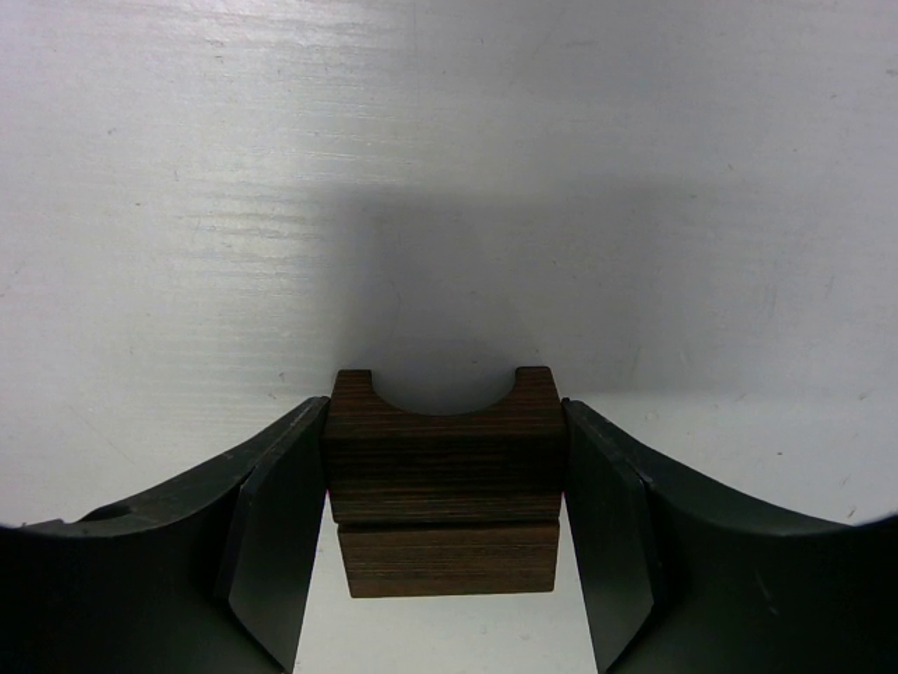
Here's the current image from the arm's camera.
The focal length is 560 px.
the arched notch at pixel (446, 443) distance from fingertips	1.8 cm.
